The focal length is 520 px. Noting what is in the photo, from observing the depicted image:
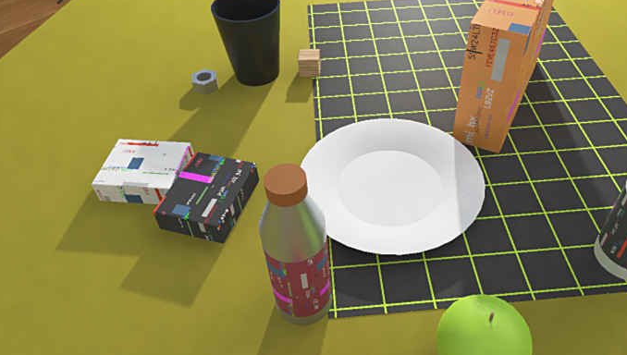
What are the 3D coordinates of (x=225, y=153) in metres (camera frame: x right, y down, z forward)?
(-0.104, -0.028, 0.625)

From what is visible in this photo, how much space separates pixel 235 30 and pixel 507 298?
435 mm

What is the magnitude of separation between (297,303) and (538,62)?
505 millimetres

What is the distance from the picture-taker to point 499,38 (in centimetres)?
49.7

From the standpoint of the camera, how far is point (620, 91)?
656 millimetres

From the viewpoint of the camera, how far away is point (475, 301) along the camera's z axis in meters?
0.395

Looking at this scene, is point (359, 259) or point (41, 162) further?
point (41, 162)

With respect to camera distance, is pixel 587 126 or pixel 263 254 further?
pixel 587 126

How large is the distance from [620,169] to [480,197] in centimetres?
17.5

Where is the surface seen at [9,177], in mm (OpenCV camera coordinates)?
(-349, -1, 623)

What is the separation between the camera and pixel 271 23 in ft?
2.137

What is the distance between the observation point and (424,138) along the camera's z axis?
600 mm

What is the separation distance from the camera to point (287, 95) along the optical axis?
696 mm

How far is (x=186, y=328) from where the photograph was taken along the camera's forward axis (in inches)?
18.48

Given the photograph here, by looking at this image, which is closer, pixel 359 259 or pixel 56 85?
pixel 359 259

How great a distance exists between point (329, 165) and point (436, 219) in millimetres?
135

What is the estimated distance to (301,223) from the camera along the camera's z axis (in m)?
0.374
